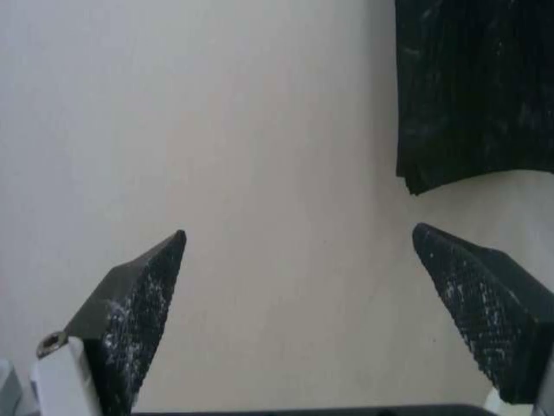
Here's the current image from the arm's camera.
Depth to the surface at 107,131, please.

50.7 cm

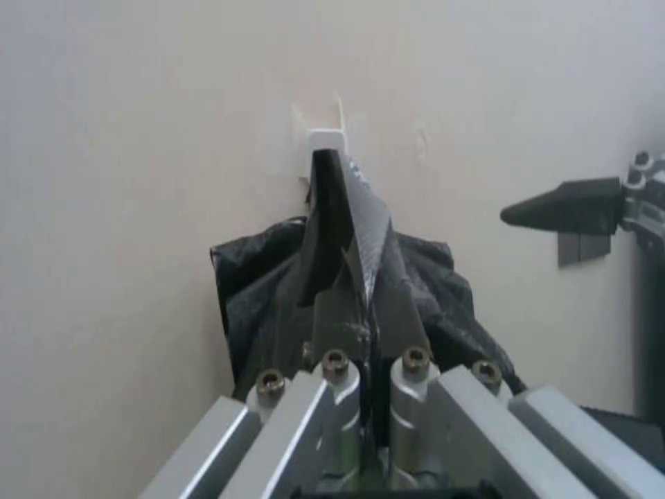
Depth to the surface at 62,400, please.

28.6 cm

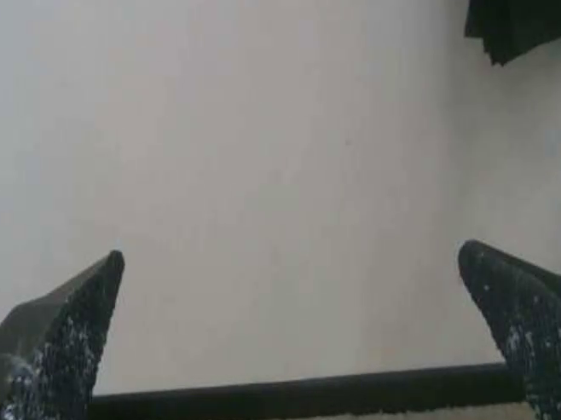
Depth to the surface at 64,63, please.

48.0 cm

